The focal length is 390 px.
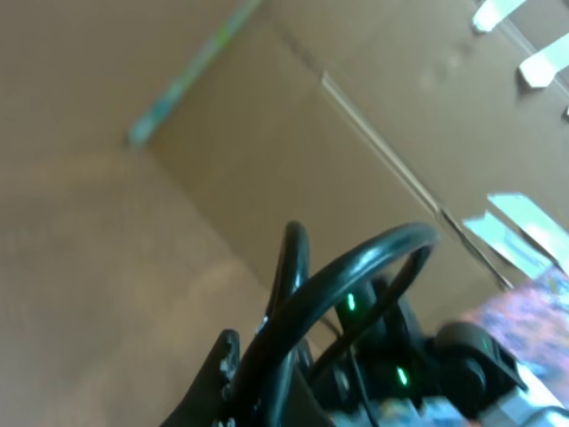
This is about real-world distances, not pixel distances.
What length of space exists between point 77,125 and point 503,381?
744 mm

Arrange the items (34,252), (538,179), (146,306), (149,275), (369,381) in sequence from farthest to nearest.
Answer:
(538,179) > (149,275) > (146,306) > (34,252) > (369,381)

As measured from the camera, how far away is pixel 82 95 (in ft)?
2.096

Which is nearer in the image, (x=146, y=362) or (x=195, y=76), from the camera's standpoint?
(x=146, y=362)

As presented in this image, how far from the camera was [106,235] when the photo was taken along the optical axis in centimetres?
68.3

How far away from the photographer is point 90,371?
50.1cm

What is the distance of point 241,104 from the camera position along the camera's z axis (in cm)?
88.3

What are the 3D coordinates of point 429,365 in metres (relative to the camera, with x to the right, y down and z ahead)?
(0.130, 0.137, 0.354)

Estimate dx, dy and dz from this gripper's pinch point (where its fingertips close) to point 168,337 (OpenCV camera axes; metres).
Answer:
(-0.189, 0.177, 0.547)

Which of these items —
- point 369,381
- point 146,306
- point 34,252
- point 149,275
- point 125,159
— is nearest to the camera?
point 369,381

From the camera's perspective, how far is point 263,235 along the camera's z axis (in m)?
0.948

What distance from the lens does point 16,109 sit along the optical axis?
545 millimetres

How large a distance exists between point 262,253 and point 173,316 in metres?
0.325

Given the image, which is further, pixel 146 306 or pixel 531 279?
pixel 531 279

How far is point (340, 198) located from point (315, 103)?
0.215 m

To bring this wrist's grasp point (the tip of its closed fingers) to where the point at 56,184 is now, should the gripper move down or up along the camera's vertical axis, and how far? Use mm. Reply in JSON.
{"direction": "up", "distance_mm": 87}

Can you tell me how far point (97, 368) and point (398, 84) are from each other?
734 millimetres

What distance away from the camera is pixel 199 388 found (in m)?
0.065

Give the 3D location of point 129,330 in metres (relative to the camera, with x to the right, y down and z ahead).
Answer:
(-0.245, 0.185, 0.592)

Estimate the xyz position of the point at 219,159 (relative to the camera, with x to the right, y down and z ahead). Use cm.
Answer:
(-15.8, -13.1, 92.9)

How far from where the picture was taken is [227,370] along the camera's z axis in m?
0.076

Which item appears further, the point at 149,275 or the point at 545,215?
the point at 545,215

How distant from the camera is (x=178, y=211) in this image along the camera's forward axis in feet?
2.974

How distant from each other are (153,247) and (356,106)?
20.10 inches

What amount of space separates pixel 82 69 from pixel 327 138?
0.495 meters

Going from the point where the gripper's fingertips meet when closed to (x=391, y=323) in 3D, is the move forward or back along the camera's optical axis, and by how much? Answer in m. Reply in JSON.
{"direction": "forward", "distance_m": 0.285}

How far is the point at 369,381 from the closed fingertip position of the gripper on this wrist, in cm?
32.7
